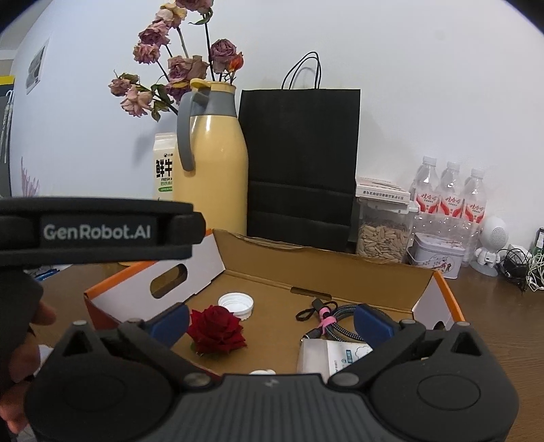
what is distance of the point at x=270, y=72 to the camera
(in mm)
521 mm

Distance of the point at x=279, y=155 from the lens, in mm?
483 mm

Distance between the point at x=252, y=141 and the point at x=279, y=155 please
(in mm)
68 mm

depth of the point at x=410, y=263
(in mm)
463 mm

